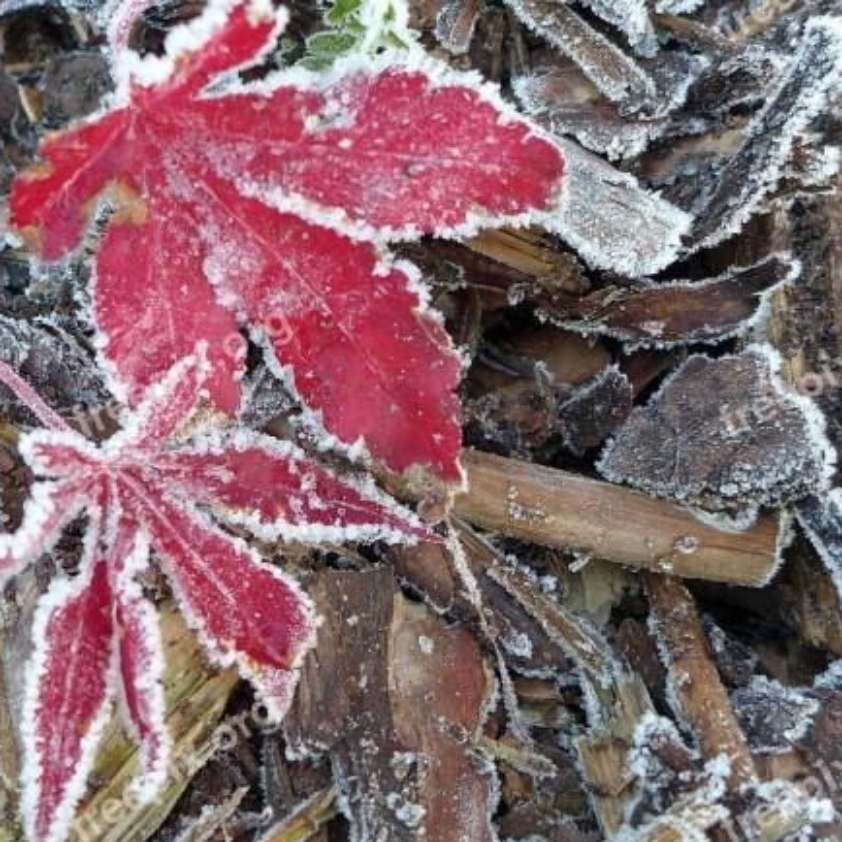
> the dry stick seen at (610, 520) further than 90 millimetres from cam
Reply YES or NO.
YES
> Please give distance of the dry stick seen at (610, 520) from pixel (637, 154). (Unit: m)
0.049 metres
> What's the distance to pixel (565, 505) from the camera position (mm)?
183 millimetres
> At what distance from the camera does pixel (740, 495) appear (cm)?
17.6 centimetres
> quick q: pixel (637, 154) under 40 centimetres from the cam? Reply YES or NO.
YES
